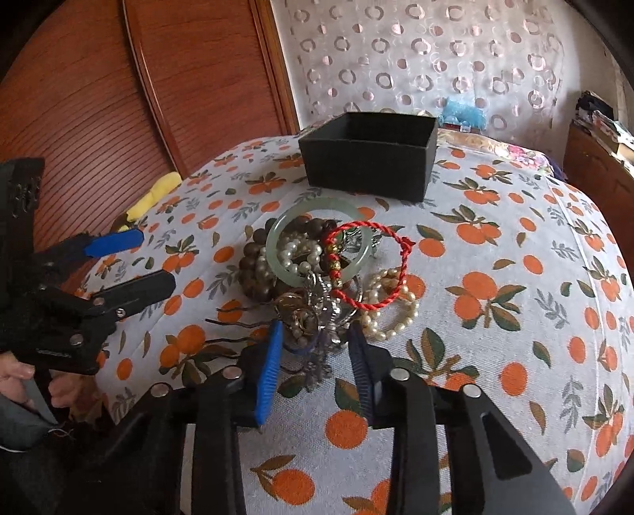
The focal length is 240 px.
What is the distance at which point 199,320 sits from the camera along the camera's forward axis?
0.541 feet

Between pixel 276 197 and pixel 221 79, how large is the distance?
3.221 ft

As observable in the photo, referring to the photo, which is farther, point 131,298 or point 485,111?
point 485,111

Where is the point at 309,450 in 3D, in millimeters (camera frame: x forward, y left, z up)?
(97, 3, -92)

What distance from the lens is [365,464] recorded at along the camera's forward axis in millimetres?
87

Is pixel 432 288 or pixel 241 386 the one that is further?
pixel 432 288

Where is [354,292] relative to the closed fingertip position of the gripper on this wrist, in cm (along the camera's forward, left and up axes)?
(1.4, -2.2, 2.1)

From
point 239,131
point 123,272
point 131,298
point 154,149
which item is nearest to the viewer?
point 131,298

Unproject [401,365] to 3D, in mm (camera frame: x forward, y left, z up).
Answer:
(120, -47, -53)

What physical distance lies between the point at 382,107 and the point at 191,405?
7.255ft

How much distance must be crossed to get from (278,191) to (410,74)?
1.94 metres

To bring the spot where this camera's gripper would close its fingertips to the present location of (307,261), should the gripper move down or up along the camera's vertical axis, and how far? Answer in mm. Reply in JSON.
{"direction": "up", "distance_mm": 40}

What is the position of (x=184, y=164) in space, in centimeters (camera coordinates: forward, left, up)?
(79.7, 51.5, 40.1)

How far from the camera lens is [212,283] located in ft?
0.62

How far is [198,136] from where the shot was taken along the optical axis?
2.640 ft

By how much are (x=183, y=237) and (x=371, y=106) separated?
6.831 feet

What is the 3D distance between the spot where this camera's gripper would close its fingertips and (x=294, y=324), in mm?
15

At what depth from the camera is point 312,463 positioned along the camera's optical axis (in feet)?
0.30

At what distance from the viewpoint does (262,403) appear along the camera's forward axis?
2.54 inches

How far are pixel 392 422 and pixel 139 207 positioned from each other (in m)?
0.70

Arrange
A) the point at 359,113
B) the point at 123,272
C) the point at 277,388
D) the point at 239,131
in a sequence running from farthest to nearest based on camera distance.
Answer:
1. the point at 239,131
2. the point at 359,113
3. the point at 123,272
4. the point at 277,388

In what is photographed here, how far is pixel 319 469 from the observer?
3.51 inches

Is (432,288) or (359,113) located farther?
(359,113)

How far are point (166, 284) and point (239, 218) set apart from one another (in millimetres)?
140

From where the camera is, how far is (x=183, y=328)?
0.16m

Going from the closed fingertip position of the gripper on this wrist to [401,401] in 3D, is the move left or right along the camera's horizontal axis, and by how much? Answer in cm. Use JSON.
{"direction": "right", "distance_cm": 2.6}

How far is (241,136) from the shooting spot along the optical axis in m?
1.01
